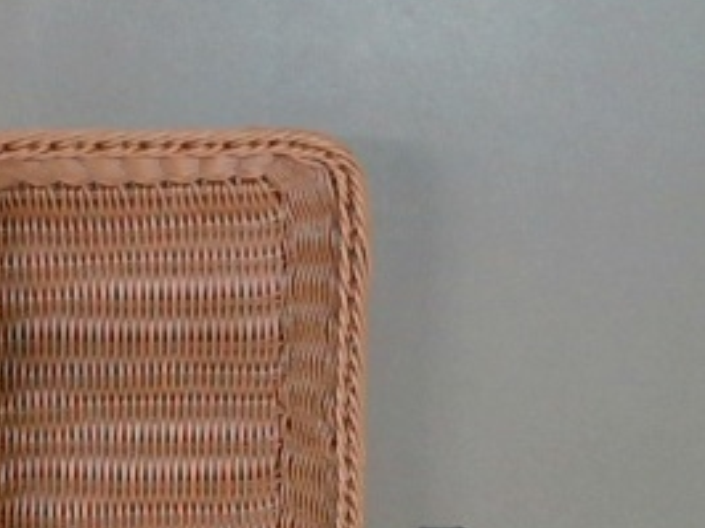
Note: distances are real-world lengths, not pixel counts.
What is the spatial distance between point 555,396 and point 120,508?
265mm

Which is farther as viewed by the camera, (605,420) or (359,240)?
(605,420)

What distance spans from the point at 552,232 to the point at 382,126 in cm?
11.7

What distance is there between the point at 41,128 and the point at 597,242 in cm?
33.0

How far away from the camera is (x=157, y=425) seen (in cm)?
60.1

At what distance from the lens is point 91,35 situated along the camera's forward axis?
22.04 inches

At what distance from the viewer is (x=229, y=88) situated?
0.58m

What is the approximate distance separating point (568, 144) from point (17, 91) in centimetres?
31.8

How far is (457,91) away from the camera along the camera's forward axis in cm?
59.9

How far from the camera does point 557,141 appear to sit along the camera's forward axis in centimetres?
61.3

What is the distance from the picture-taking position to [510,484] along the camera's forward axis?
647 mm

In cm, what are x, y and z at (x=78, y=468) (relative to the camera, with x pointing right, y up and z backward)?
(-16.1, -12.0, -59.7)

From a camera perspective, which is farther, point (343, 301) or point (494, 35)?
point (494, 35)

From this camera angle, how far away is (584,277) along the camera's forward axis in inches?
24.83

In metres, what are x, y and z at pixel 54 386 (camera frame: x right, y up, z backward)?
(-0.173, -0.071, -0.586)

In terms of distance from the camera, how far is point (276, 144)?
1.738 feet

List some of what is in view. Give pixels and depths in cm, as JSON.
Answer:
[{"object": "basket", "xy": [139, 441], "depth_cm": 60.0}]

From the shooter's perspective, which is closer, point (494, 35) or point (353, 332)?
point (353, 332)
